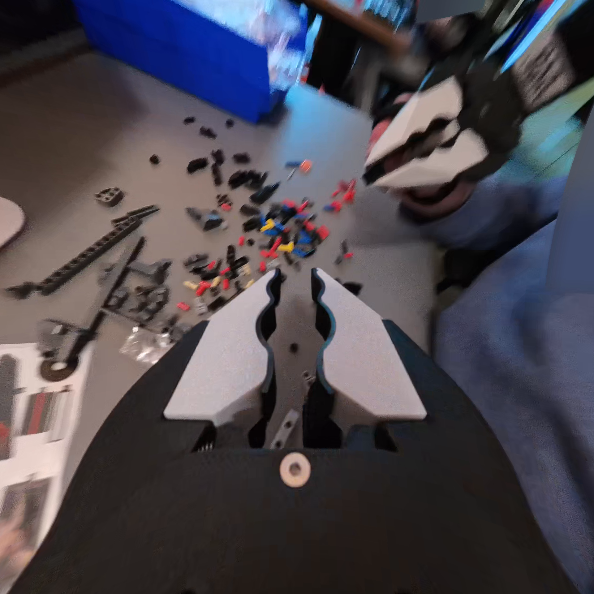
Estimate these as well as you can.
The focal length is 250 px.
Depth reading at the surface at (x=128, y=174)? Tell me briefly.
The surface at (x=128, y=174) is at a depth of 28.4 cm.

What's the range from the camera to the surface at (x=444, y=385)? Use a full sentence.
The image puts the surface at (x=444, y=385) at a depth of 7.0 cm.

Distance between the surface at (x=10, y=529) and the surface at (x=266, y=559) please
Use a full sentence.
The segment joining the surface at (x=10, y=529) and the surface at (x=266, y=559) has a length of 20.9 cm.

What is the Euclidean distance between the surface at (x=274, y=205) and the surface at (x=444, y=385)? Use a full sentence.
Measured in 3D, the distance from the surface at (x=274, y=205) to the surface at (x=444, y=385) is 29.8 cm.

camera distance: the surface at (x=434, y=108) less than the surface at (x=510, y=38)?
Yep

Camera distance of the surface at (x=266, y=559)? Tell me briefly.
The scene depth at the surface at (x=266, y=559) is 3.9 cm.

